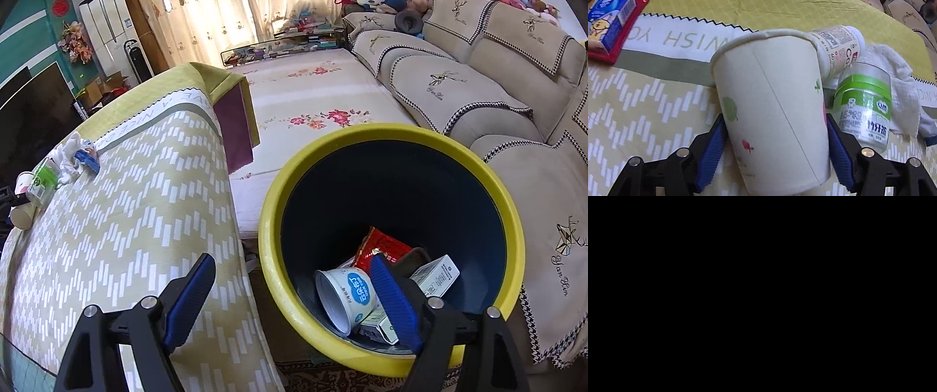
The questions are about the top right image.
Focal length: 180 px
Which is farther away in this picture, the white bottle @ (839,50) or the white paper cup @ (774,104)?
white bottle
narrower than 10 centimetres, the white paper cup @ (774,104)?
Yep.
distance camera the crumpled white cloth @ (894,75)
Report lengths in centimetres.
17.1
